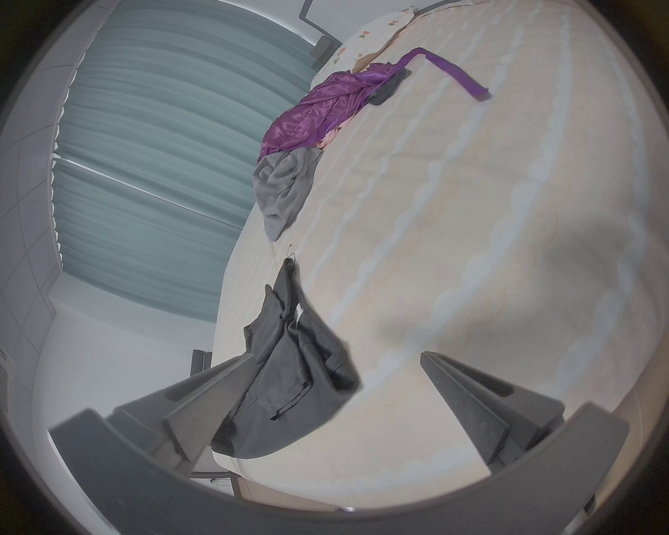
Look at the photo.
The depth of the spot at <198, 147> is 104.9 centimeters.
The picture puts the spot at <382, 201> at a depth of 17.8 centimeters.
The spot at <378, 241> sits 16.7 centimeters from the camera.
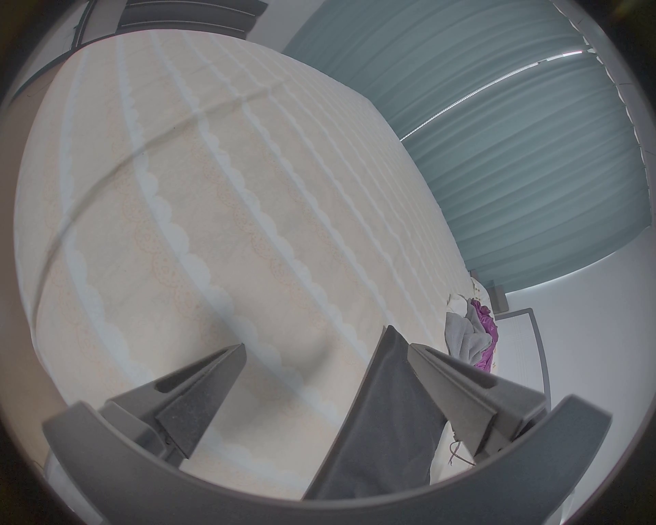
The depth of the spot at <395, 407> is 18.2 centimeters.
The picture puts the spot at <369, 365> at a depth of 19.2 centimeters.
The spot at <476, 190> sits 106.4 centimeters from the camera.
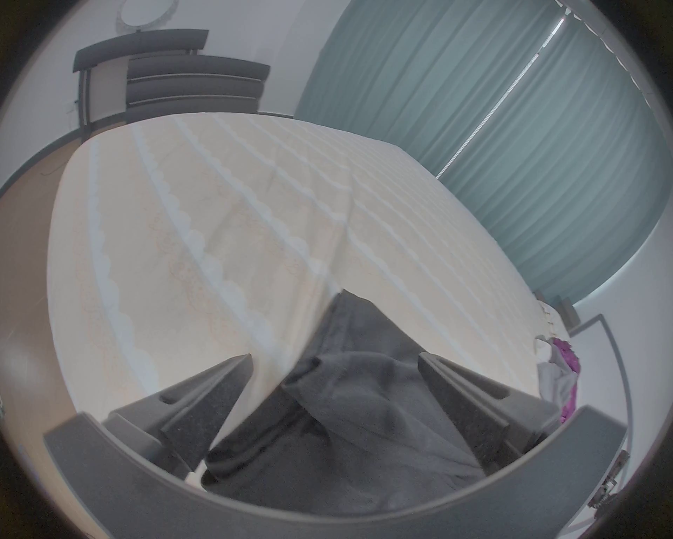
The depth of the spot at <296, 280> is 15.1 centimeters.
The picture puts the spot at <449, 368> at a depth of 7.1 centimeters.
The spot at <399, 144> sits 127.3 centimeters from the camera.
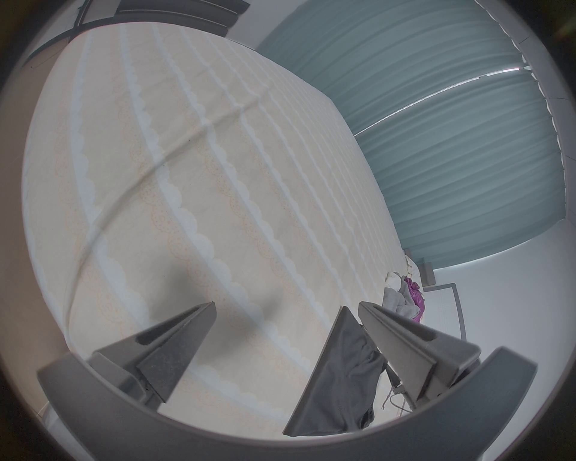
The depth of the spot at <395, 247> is 88.5 centimeters.
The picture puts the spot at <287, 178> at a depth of 25.6 centimeters.
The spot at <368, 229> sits 51.2 centimeters from the camera.
